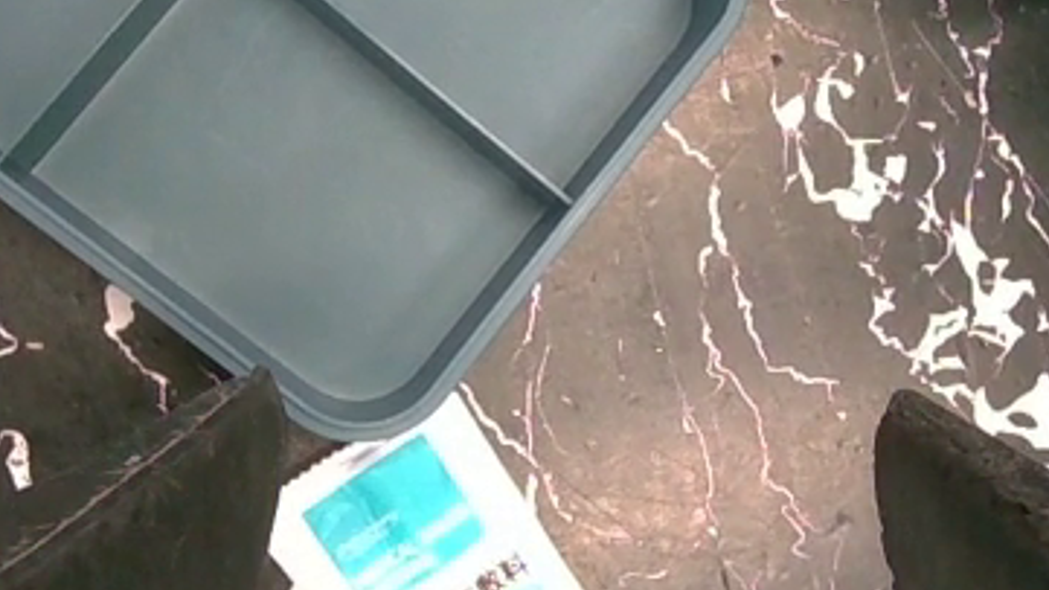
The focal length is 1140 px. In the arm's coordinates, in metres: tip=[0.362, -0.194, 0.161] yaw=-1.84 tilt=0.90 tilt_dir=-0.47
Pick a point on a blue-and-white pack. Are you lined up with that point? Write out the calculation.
Blue-and-white pack: at (411, 539)
Going straight down, the gripper lands at: (460, 358)
Offset right in the image ≈ -0.010 m
Offset up in the image ≈ -0.047 m
Image right, in the arm's axes = (cos(yaw), sin(yaw)) = (cos(-1.84), sin(-1.84)) = (-0.266, -0.964)
Image up, in the arm's axes = (-sin(yaw), cos(yaw)) = (0.964, -0.266)
Move = offset right · image right + offset up · image up = -0.010 · (-0.266, -0.964) + (-0.047) · (0.964, -0.266) = (-0.043, 0.022) m
Goal = tip + move = (0.362, -0.194) + (-0.043, 0.022) = (0.319, -0.172) m
Distance to move = √((-0.043)² + 0.022²) = 0.048 m
Lined up (within 0.02 m)? 0.048 ≥ 0.02, so no
